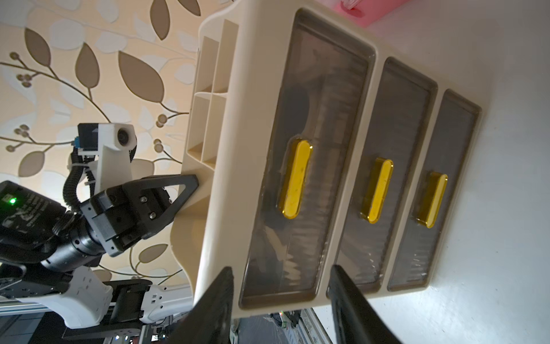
range to the top drawer seen at [309, 149] ... 13.0 centimetres.
measured distance the surface at [428, 302] to the surface at [252, 101] ... 27.9 centimetres.
farther from lens, the surface at [428, 302] or the surface at [113, 109] ... The surface at [113, 109].
the surface at [405, 289] z distance from camera ... 20.1 centimetres.
the surface at [478, 143] / the top drawer seen at [309, 149] distance ... 19.7 centimetres.
the surface at [478, 143] z-depth ... 19.7 centimetres.
distance from the surface at [113, 109] to the surface at [471, 262] ... 86.9 centimetres.
the surface at [79, 281] observed depth ... 31.5 centimetres.
